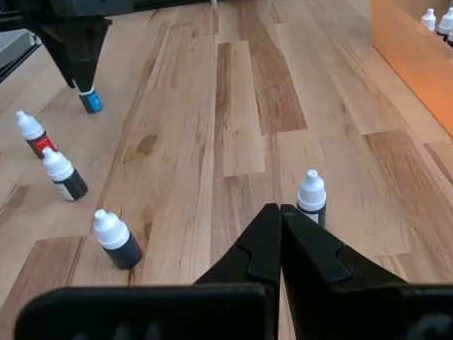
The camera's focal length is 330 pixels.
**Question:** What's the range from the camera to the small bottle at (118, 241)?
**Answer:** Close to 196 millimetres.

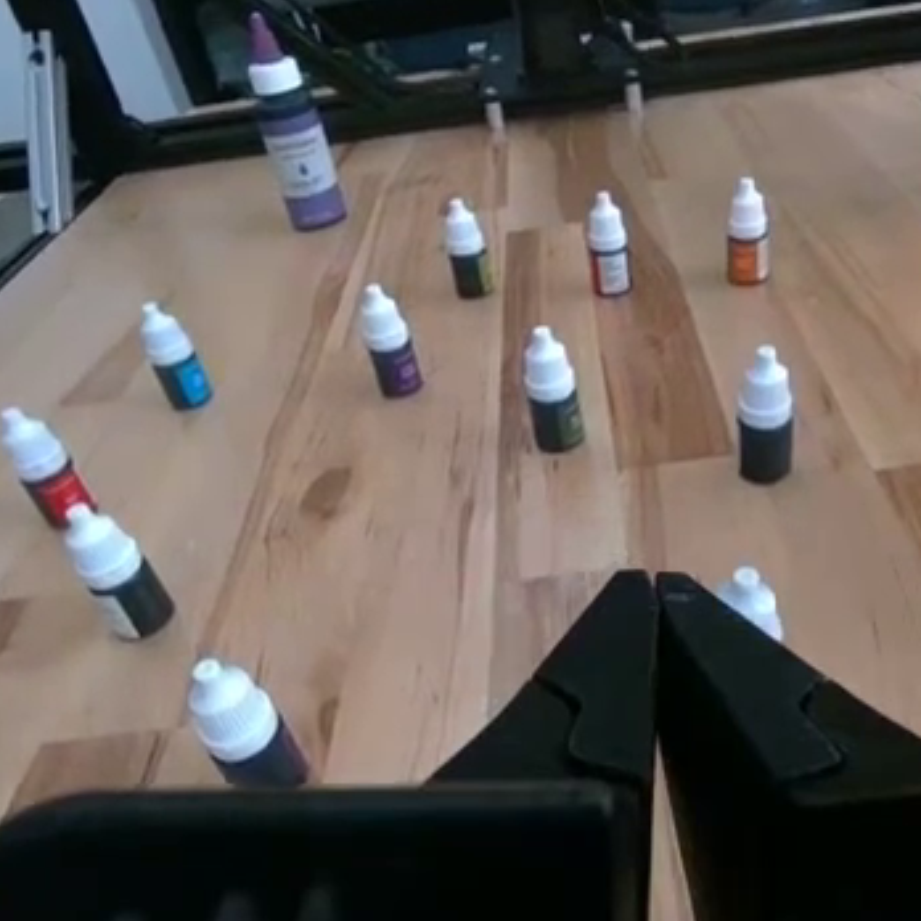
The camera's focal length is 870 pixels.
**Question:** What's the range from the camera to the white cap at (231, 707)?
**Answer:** Close to 202 millimetres.

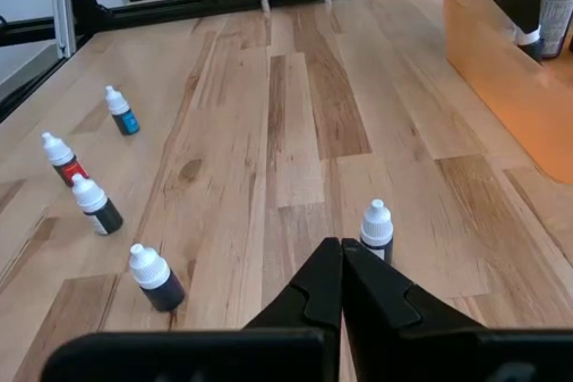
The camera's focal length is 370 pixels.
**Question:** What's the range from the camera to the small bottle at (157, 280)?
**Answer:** Close to 196 millimetres.

